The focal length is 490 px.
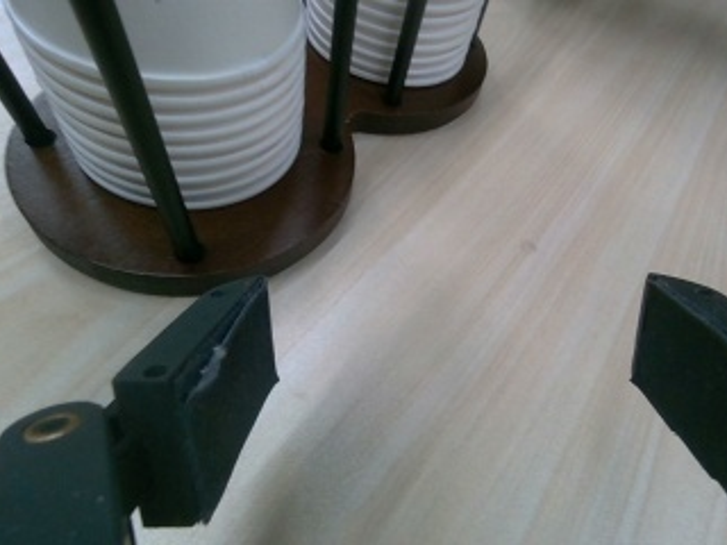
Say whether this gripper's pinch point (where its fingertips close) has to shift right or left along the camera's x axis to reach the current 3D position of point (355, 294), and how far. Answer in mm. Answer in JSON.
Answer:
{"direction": "left", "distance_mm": 22}

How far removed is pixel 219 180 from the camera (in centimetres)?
14.9

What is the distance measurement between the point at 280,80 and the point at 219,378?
0.309ft

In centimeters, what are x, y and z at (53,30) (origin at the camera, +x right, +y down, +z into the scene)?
(-6.8, -5.3, 11.4)

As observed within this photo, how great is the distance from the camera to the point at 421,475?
0.435 feet

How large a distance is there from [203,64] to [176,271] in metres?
0.057

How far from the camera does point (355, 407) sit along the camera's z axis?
14.0cm

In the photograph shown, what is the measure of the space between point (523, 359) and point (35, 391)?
0.449 ft

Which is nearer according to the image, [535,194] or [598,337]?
[598,337]

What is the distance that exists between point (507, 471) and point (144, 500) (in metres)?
0.100

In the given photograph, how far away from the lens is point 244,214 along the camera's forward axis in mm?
158

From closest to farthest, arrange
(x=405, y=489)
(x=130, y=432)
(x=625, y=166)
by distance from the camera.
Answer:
(x=130, y=432) → (x=405, y=489) → (x=625, y=166)

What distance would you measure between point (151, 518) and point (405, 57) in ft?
0.538

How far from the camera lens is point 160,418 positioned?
6.6 centimetres

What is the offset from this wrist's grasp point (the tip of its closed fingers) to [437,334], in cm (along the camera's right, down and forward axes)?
(0.4, 1.3, 4.5)

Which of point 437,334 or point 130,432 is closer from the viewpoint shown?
point 130,432

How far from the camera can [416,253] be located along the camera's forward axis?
17.4 cm

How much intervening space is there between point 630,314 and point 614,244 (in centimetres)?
3.3

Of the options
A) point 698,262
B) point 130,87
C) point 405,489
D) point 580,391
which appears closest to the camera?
point 130,87

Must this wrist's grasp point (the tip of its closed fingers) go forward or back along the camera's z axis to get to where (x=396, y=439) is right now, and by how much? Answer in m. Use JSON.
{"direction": "forward", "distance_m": 0.025}

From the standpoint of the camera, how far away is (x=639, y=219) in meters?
0.202

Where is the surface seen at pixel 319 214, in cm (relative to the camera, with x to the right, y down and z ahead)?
(-1.4, -1.9, 16.3)

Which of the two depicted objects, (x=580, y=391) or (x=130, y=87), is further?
(x=580, y=391)

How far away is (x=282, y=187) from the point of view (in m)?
0.167

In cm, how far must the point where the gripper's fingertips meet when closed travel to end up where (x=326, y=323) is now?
5.2

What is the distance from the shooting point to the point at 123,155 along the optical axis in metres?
0.139

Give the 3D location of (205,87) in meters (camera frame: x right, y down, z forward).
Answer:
(-0.038, -0.045, 0.123)
